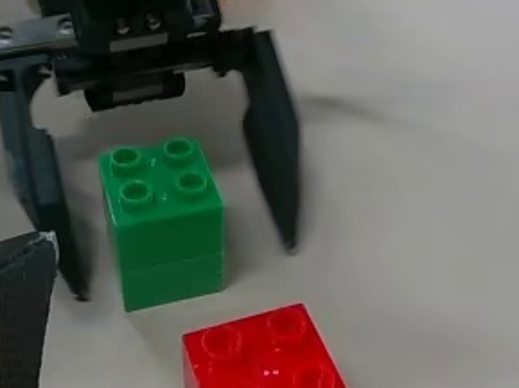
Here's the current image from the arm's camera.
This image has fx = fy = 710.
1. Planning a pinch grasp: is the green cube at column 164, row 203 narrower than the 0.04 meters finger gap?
yep
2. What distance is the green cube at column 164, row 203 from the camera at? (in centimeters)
18.9 centimeters
